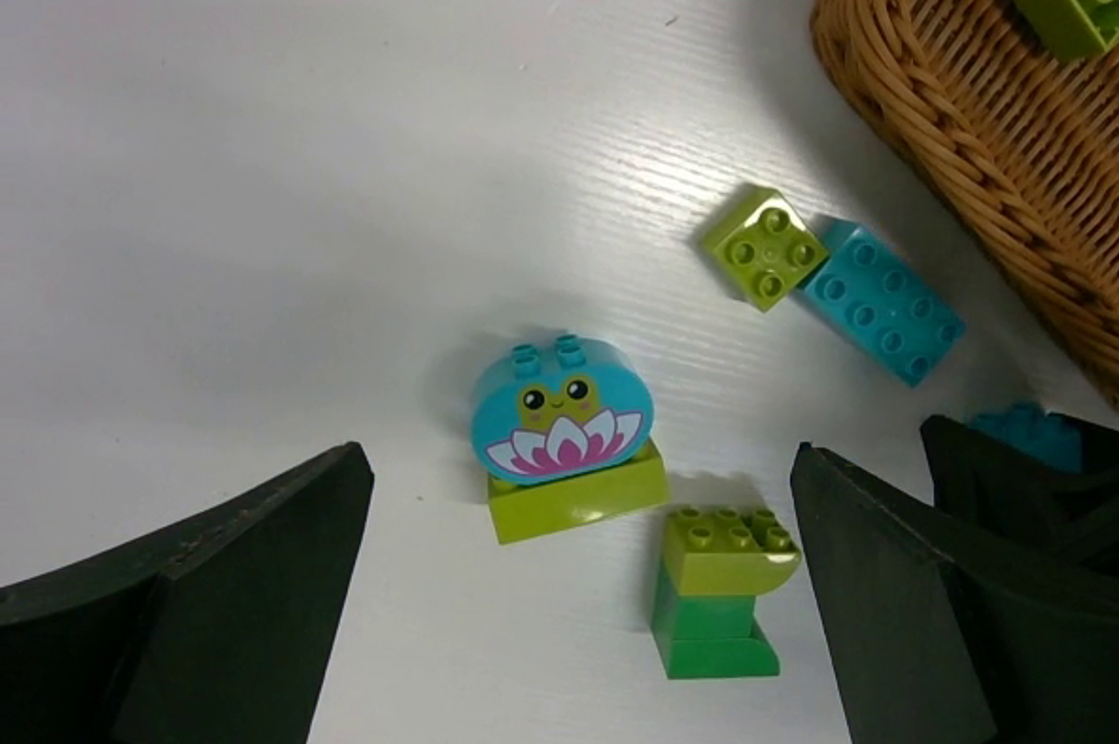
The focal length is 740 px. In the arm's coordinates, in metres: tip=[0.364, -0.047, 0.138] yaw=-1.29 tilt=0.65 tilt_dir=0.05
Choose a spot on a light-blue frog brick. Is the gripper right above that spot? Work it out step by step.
Light-blue frog brick: at (564, 410)
Spot straight below the gripper: (532, 339)
Gap right in the image ~ 0.008 m
Gap up in the image ~ -0.021 m
Image right, in the arm's axes = (cos(yaw), sin(yaw)) = (cos(-1.29), sin(-1.29)) = (0.277, -0.961)
Image up, in the arm's axes = (-sin(yaw), cos(yaw)) = (0.961, 0.277)
Move = gap right * image right + gap up * image up = 0.008 * (0.277, -0.961) + (-0.021) * (0.961, 0.277) = (-0.018, -0.014) m
Target = tip + move = (0.364, -0.047) + (-0.018, -0.014) = (0.346, -0.061) m
Distance to move = sqrt((-0.018)**2 + (-0.014)**2) = 0.023 m
Lined up (within 0.02 m)? 0.023 >= 0.02, so no
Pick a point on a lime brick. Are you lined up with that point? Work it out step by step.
Lime brick: at (721, 552)
Spot straight below the gripper: (532, 339)
Gap right in the image ~ 0.067 m
Gap up in the image ~ -0.082 m
Image right, in the arm's axes = (cos(yaw), sin(yaw)) = (cos(-1.29), sin(-1.29)) = (0.277, -0.961)
Image up, in the arm's axes = (-sin(yaw), cos(yaw)) = (0.961, 0.277)
Move = gap right * image right + gap up * image up = 0.067 * (0.277, -0.961) + (-0.082) * (0.961, 0.277) = (-0.060, -0.087) m
Target = tip + move = (0.364, -0.047) + (-0.060, -0.087) = (0.304, -0.134) m
Distance to move = sqrt((-0.060)**2 + (-0.087)**2) = 0.106 m
Lined up (within 0.02 m)? 0.106 >= 0.02, so no
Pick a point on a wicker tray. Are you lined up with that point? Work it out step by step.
Wicker tray: at (1072, 169)
Spot straight below the gripper: (532, 339)
Gap right in the image ~ 0.208 m
Gap up in the image ~ 0.060 m
Image right, in the arm's axes = (cos(yaw), sin(yaw)) = (cos(-1.29), sin(-1.29)) = (0.277, -0.961)
Image up, in the arm's axes = (-sin(yaw), cos(yaw)) = (0.961, 0.277)
Move = gap right * image right + gap up * image up = 0.208 * (0.277, -0.961) + 0.060 * (0.961, 0.277) = (0.115, -0.183) m
Target = tip + move = (0.364, -0.047) + (0.115, -0.183) = (0.479, -0.230) m
Distance to move = sqrt(0.115**2 + (-0.183)**2) = 0.216 m
Lined up (within 0.02 m)? 0.216 >= 0.02, so no
